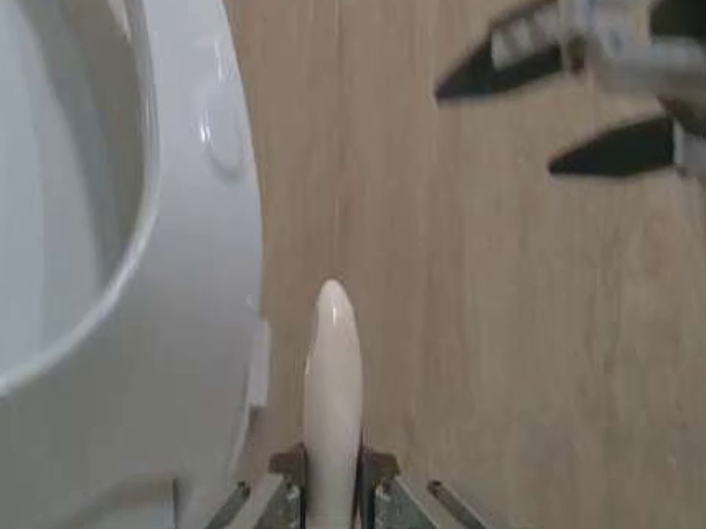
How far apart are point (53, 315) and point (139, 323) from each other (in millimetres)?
87

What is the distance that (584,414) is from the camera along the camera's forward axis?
502 mm

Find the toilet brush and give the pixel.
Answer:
(332, 371)

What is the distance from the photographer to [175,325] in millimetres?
283

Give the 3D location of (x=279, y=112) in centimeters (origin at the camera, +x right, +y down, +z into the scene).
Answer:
(-10.6, -16.3, 76.7)

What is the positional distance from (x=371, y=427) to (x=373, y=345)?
2.83 inches

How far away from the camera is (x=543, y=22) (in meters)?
0.199

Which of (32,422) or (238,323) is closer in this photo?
(32,422)

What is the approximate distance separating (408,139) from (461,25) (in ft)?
0.367

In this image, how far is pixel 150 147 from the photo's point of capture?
0.930 ft

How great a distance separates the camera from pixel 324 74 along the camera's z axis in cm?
73.3

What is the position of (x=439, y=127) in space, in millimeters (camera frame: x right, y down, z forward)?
(98, -117, 627)

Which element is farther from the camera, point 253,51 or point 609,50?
point 253,51

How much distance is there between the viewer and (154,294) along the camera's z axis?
269 millimetres

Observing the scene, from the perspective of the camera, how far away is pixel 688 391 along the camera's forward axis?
465 mm

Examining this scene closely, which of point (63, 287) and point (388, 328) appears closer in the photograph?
point (63, 287)

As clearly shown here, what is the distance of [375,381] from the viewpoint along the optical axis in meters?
0.622

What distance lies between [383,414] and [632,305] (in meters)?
0.264
